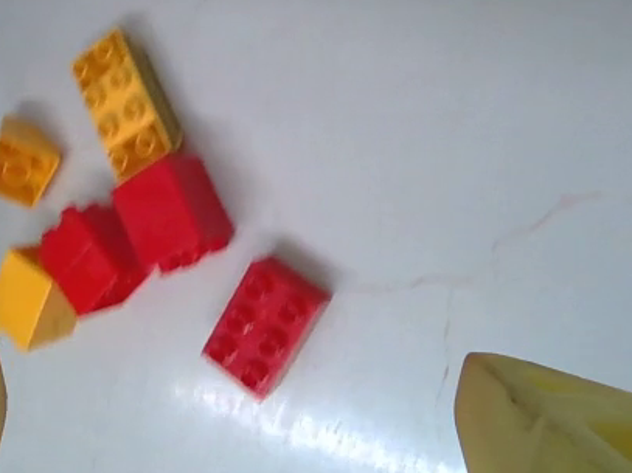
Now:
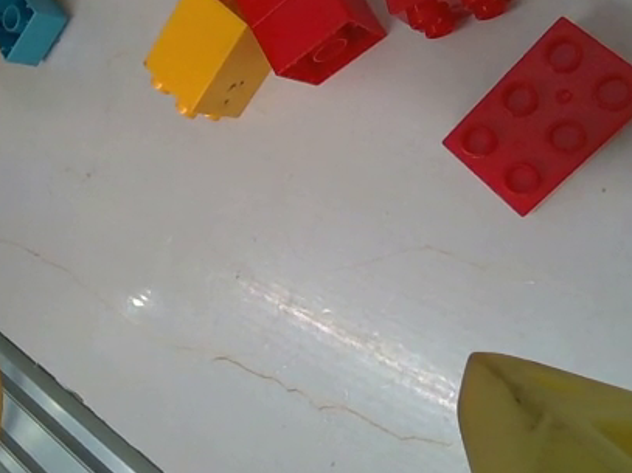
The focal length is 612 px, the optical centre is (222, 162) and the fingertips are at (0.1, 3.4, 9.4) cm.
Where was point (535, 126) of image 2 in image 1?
[253, 336]
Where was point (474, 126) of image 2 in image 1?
[216, 341]
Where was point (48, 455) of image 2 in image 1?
out of view
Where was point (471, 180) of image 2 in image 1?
[225, 378]
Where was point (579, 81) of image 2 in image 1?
[272, 303]
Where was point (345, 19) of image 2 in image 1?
[116, 275]
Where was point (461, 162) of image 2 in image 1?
[216, 367]
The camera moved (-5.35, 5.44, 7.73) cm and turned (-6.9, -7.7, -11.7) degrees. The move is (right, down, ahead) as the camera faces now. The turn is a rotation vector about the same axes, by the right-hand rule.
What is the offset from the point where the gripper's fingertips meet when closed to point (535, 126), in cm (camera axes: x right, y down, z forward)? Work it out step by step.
Same point in image 1: (253, 336)
Lens distortion: small
Corrected for the turn = (253, 336) rotated by (6.9, 7.7, 11.7) degrees = (306, 272)
Shift in x = 306 - 535 = -229 px
Pixels from centre = 306 - 222 = 84 px
Depth = (focal length * move right - pixels from centre * move ahead) / shift = (612 * (-5.35) - 84 * 7.73) / (-229) = (-3274.2 - 649.32) / (-229) = -3923.52 / (-229) = 17.1 cm
Right of the camera = (x - centre x) * depth / focal length = (535 - 222) * 17.1 / 612 = 8.7 cm
Down from the camera = (y - centre y) * depth / focal length = (126 - 162) * 17.1 / 612 = -1.0 cm
From the fingertips = (right, down, depth) - fingertips = (8.7, -1.0, 17.1) - (0.1, 3.4, 9.4) = (8.6, -4.4, 7.7) cm
Between the fingers? no
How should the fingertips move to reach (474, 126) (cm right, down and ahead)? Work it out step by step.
Same point in image 1: (216, 341)
Lens distortion: small
Corrected for the turn = (216, 341) rotated by (6.9, 7.7, 11.7) degrees = (269, 268)
Shift in x = 269 - 474 = -205 px
Pixels from centre = 269 - 222 = 47 px
Depth = (focal length * move right - pixels from centre * move ahead) / shift = (612 * (-5.35) - 47 * 7.73) / (-205) = (-3274.2 - 363.31) / (-205) = -3637.51 / (-205) = 17.7 cm
Right of the camera = (x - centre x) * depth / focal length = (474 - 222) * 17.7 / 612 = 7.3 cm
Down from the camera = (y - centre y) * depth / focal length = (126 - 162) * 17.7 / 612 = -1.0 cm
From the fingertips = (right, down, depth) - fingertips = (7.3, -1.0, 17.7) - (0.1, 3.4, 9.4) = (7.2, -4.4, 8.3) cm
Between the fingers? no
